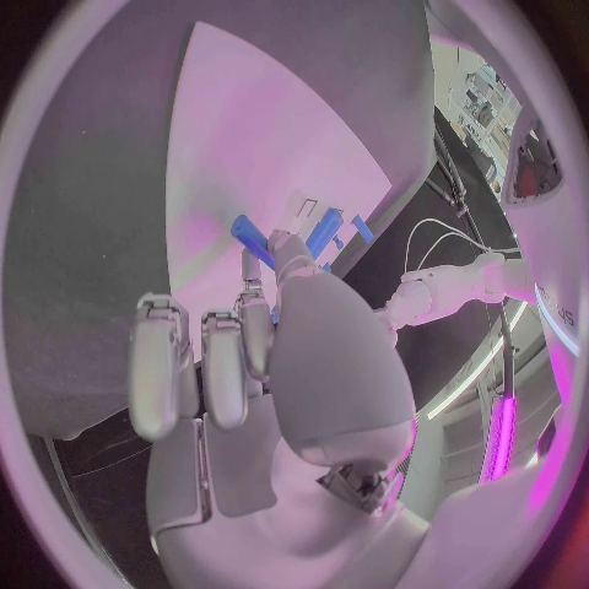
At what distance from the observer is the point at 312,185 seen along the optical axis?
0.495ft

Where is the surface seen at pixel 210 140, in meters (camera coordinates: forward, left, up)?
(0.069, 0.042, 0.066)

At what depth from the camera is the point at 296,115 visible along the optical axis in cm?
8.6

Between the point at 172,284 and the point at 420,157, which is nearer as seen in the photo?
the point at 172,284

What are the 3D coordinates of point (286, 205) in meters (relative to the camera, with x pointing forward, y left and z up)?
(0.151, 0.002, 0.068)

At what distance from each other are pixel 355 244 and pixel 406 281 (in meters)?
0.17

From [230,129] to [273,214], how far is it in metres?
0.08

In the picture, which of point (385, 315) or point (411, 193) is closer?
point (385, 315)

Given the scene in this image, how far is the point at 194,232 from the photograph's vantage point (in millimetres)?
106

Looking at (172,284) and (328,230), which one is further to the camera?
(328,230)

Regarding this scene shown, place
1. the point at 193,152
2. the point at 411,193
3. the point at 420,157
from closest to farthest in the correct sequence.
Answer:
the point at 193,152 → the point at 420,157 → the point at 411,193

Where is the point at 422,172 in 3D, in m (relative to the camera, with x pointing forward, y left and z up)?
(0.374, -0.429, 0.312)

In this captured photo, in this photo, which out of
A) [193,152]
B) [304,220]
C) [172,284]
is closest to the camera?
[193,152]

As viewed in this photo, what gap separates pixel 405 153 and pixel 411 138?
0.03m

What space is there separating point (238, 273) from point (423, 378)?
1.27m

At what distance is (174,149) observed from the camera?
0.196 ft

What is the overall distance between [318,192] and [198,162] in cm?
12.5

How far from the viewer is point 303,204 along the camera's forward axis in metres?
0.14

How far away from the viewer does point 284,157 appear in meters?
0.11

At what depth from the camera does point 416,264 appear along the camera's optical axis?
61.4 centimetres

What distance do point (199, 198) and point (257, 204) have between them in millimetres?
49

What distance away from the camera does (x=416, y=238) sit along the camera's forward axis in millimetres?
589

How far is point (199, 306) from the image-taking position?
180 mm
